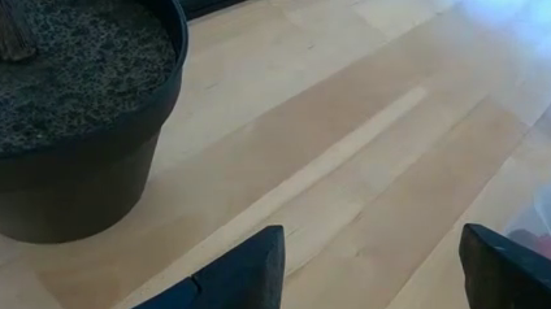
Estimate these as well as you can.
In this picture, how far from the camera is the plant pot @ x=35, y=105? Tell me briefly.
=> Estimated at 16.7 cm.
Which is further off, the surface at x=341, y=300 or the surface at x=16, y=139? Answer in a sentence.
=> I'd go with the surface at x=341, y=300.
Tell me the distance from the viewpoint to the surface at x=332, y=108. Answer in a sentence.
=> It's 31.6 cm away.
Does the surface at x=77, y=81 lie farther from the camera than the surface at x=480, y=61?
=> no
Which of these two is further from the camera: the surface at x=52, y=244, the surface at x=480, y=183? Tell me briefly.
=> The surface at x=480, y=183, by depth.
